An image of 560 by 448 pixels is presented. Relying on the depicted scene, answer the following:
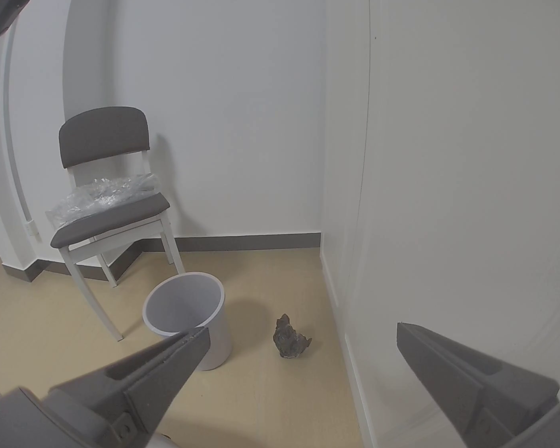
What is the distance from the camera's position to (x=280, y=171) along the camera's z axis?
3.129ft

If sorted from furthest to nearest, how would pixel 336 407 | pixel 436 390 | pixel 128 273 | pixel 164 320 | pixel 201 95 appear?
pixel 128 273
pixel 201 95
pixel 164 320
pixel 336 407
pixel 436 390

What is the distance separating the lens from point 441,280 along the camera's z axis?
0.159 meters

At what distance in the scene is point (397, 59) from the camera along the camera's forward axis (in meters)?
0.191

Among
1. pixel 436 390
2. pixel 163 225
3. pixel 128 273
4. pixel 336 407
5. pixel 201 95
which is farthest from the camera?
pixel 128 273

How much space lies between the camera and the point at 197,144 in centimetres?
89.8

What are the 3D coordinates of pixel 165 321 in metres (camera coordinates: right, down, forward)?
(-0.354, 0.292, 0.551)

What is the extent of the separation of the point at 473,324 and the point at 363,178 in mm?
292

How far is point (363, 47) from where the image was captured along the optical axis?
0.908 feet

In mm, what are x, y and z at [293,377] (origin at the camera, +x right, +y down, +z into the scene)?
(31, 453, 518)

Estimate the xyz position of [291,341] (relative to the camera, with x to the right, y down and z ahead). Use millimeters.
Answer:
(27, 308, 494)

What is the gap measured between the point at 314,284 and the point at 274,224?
37.9 cm

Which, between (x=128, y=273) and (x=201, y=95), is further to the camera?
(x=128, y=273)

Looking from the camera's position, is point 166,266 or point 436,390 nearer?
point 436,390

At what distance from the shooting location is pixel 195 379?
51.3cm

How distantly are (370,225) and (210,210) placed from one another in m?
0.882

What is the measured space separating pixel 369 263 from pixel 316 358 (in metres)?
0.422

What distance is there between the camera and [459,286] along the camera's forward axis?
13.4 centimetres

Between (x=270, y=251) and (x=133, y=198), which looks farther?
(x=270, y=251)

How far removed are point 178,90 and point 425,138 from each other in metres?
1.007

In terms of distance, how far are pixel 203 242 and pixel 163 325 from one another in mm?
621

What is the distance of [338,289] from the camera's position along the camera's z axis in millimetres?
565

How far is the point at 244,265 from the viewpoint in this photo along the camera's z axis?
3.349 ft
